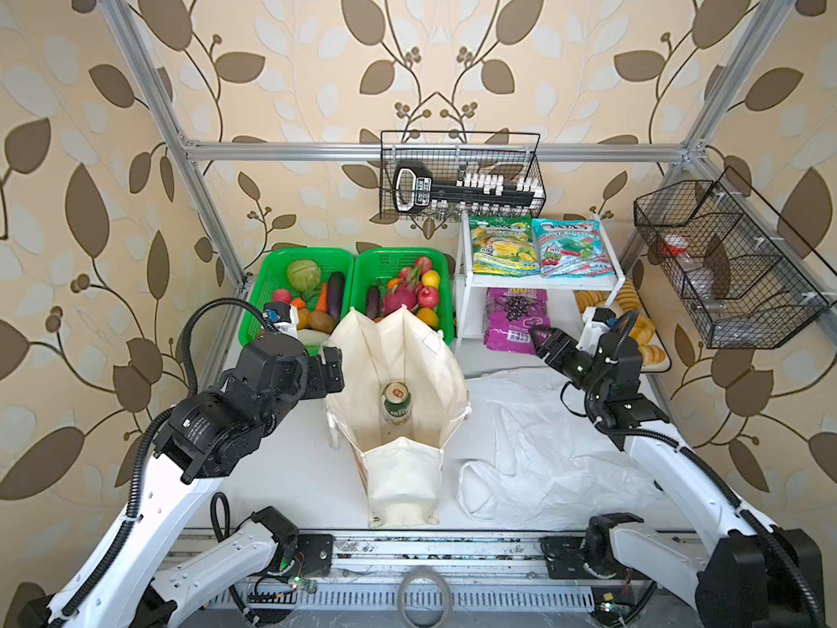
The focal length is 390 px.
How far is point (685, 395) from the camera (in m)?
0.976
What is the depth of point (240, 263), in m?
1.224
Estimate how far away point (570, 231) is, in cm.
80.2
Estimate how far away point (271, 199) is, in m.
1.055
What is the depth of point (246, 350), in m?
0.428
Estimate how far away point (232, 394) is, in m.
0.448
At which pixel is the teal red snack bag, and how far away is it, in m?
(566, 248), 0.778 m
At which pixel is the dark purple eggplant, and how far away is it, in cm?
(337, 282), 116.4 cm
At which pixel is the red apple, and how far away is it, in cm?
(428, 296), 107.8 cm
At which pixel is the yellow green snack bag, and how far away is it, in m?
(501, 244), 0.781 m
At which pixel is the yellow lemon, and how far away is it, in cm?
(430, 278), 112.5 cm
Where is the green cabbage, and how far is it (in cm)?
(304, 274), 112.9 cm
